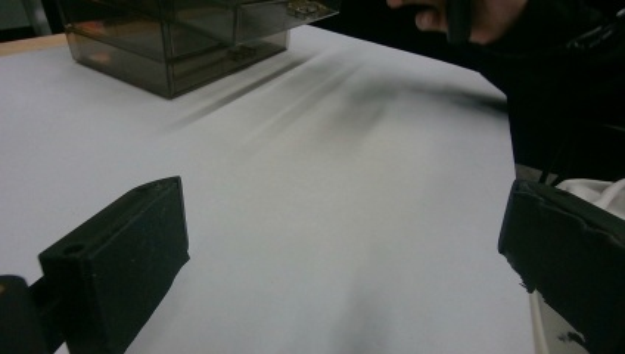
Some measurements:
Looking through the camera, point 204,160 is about 24.3 cm away.
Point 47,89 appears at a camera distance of 29.3 cm.
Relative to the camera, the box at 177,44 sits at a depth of 28.6 cm.
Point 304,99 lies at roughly 35.3 cm from the camera.
